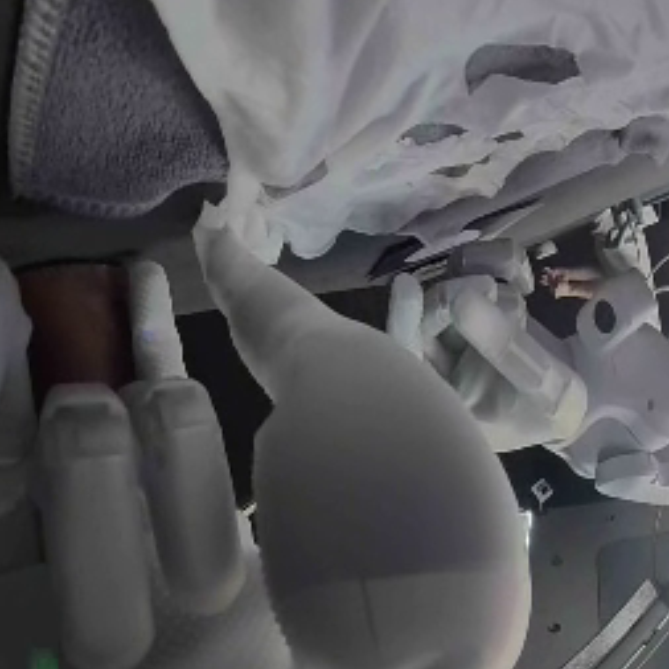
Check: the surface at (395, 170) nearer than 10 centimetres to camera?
Nope

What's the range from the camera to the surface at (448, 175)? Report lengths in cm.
Its depth is about 17.6 centimetres.

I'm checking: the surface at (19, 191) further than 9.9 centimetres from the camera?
Nope

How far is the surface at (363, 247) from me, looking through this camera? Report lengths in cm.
29.9 centimetres or so.

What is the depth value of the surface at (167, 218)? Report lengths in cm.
11.8 centimetres, roughly.

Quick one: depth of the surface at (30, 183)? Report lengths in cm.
About 5.8 centimetres.

